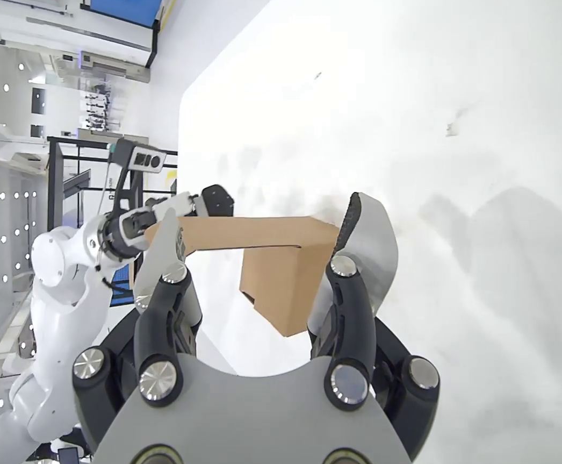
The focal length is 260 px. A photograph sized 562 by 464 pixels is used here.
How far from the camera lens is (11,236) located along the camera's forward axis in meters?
4.069

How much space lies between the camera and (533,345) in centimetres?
15.1

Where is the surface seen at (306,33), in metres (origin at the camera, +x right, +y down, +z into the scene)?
(0.030, -0.240, 0.283)

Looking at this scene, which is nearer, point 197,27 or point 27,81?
point 197,27

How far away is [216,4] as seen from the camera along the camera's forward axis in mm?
1792

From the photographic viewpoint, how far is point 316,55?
0.273m

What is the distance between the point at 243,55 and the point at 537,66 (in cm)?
40.6

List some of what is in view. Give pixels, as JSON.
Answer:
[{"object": "carton", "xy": [284, 277]}]

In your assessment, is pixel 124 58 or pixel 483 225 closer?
pixel 483 225

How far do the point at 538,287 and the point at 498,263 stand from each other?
0.076 ft

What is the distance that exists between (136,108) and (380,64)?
444.3cm

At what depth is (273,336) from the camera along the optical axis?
1.214 ft

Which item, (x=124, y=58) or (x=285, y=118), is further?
(x=124, y=58)

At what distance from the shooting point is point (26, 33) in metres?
2.144

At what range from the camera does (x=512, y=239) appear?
155mm

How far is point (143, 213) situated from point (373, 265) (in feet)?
0.908

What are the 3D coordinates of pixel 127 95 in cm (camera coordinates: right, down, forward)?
(-249.5, -217.4, 374.3)

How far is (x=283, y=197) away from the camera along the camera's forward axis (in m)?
0.339
